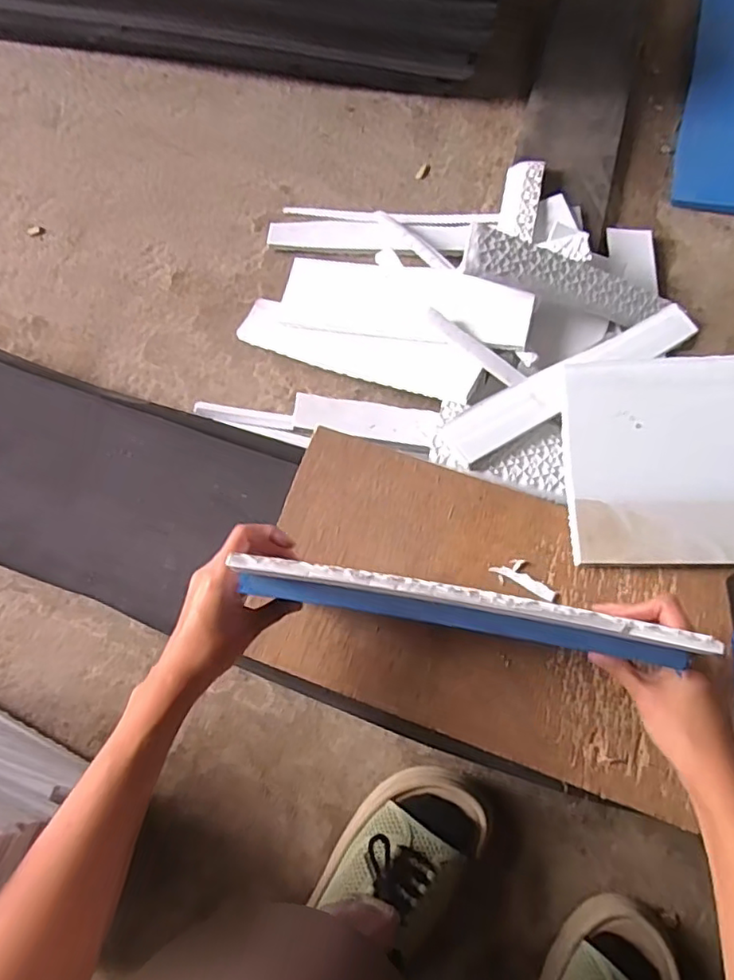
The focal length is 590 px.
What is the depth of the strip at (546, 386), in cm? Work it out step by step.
Edges: (447, 449), (686, 313)
Real size ≈ 27.6 cm
Apparent size = sqrt((686 - 447)^2 + (449 - 313)^2) = 275 px
Distance = focal length * real size / apparent size = 590 * 27.6 / 275 = 59.2 cm
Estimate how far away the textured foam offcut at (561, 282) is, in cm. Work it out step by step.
Edges: (467, 245), (658, 312)
Real size ≈ 21.3 cm
Apparent size = sqrt((658 - 467)^2 + (312 - 245)^2) = 202 px
Distance = focal length * real size / apparent size = 590 * 21.3 / 202 = 62.2 cm
